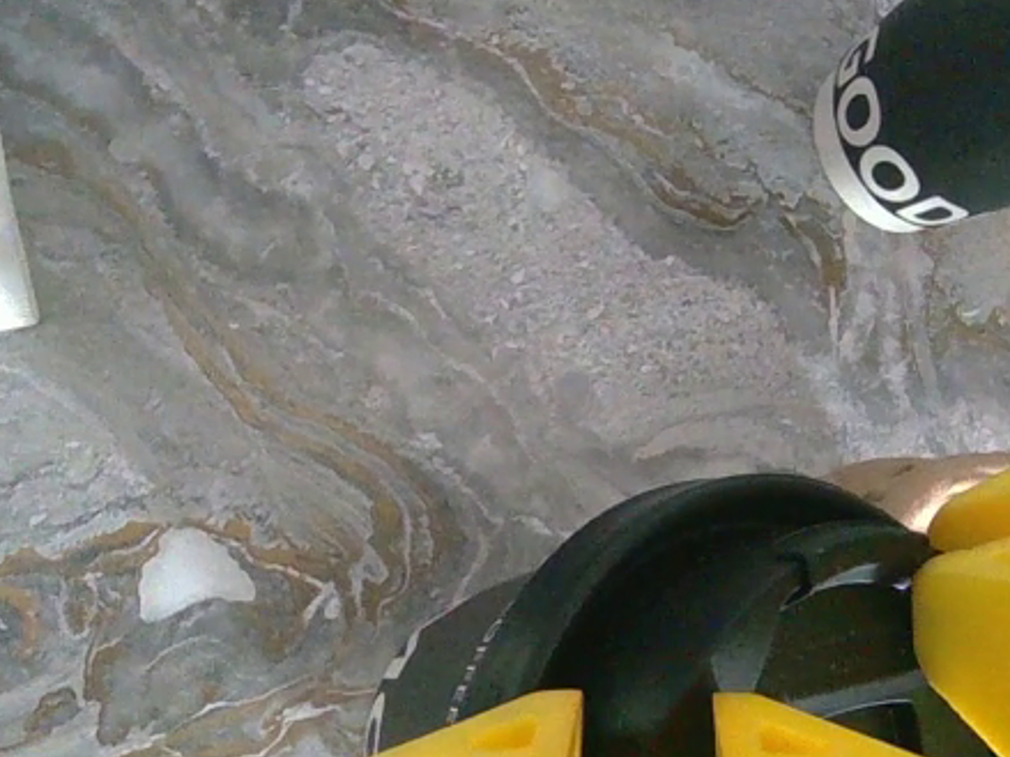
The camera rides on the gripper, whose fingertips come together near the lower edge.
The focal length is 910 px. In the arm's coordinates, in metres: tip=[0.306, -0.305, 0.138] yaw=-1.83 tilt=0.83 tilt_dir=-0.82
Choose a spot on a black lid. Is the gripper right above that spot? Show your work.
Black lid: pixel (677, 592)
Going straight down, the gripper lands at: (642, 748)
Gap right in the picture: about 0.006 m
Gap up in the picture: about 0.016 m
Picture right, in the arm's axes = (cos(yaw), sin(yaw)) = (cos(-1.83), sin(-1.83)) = (-0.256, -0.967)
Picture up, in the arm's axes = (-sin(yaw), cos(yaw)) = (0.967, -0.256)
Move = gap right * picture right + gap up * picture up = 0.006 * (-0.256, -0.967) + 0.016 * (0.967, -0.256) = (0.014, -0.010) m
Goal = tip + move = (0.306, -0.305) + (0.014, -0.010) = (0.320, -0.315) m
Length of the move = sqrt(0.014^2 + (-0.010)^2) = 0.017 m
Lined up (within 0.02 m)? 0.017 < 0.02, so yes
